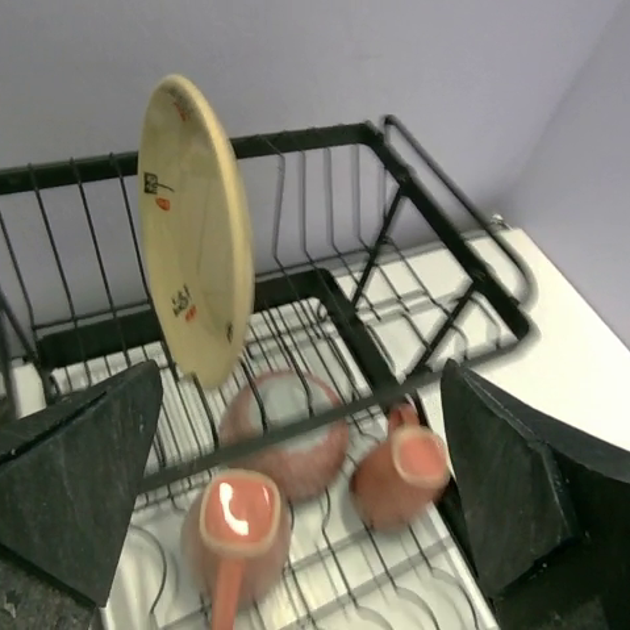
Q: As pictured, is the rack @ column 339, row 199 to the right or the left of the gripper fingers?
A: right
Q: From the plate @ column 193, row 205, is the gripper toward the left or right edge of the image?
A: right
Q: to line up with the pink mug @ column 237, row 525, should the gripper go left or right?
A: left
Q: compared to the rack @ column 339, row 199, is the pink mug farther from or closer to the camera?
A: closer
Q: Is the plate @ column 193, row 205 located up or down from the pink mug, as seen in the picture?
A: up
